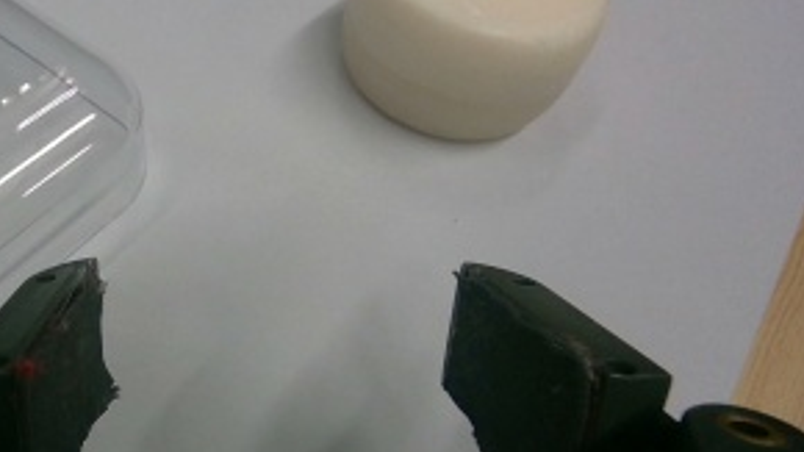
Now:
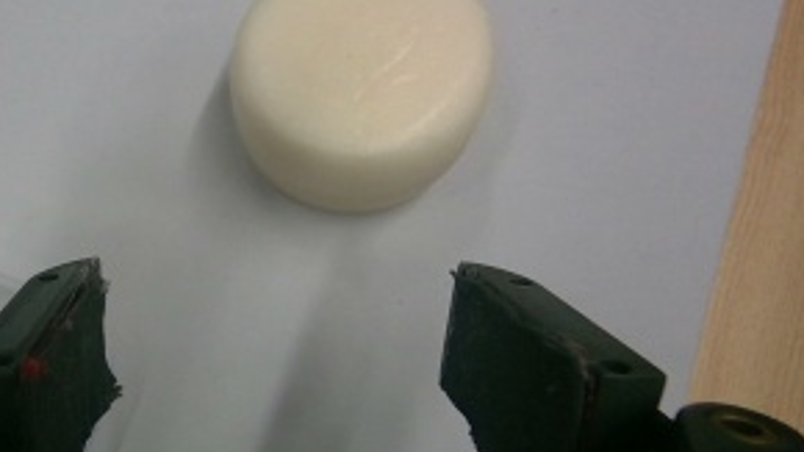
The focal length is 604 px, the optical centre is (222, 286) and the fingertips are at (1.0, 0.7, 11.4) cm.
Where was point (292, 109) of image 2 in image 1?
out of view
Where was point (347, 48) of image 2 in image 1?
out of view
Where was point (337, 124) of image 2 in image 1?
[458, 0]
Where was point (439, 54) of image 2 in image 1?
out of view
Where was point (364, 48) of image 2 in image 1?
out of view
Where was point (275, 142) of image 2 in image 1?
[391, 2]
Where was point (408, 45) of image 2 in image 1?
out of view
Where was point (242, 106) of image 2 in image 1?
out of view
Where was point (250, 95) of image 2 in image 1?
out of view
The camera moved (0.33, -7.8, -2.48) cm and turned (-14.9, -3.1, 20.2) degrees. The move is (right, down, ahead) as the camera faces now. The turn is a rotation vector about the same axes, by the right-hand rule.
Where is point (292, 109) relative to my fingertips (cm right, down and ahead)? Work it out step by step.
Match in image 1: out of view, so can't triangulate
Depth ≈ 14.0 cm
Right of the camera = (x - centre x) · depth / focal length = (292 - 222) · 14.0 / 604 = 1.6 cm
Down from the camera = (y - centre y) · depth / focal length = (109 - 286) · 14.0 / 604 = -4.1 cm
From the fingertips = (right, down, depth) - fingertips = (1.6, -4.1, 14.0) - (1.0, 0.7, 11.4) = (0.6, -4.8, 2.6) cm
Is that point where the fingertips would close? no
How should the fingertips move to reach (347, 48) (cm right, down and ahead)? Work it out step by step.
Match in image 1: out of view, so can't triangulate
Depth ≈ 14.2 cm
Right of the camera = (x - centre x) · depth / focal length = (347 - 222) · 14.2 / 604 = 2.9 cm
Down from the camera = (y - centre y) · depth / focal length = (48 - 286) · 14.2 / 604 = -5.6 cm
From the fingertips = (right, down, depth) - fingertips = (2.9, -5.6, 14.2) - (1.0, 0.7, 11.4) = (1.9, -6.3, 2.8) cm
Is that point where the fingertips would close? no
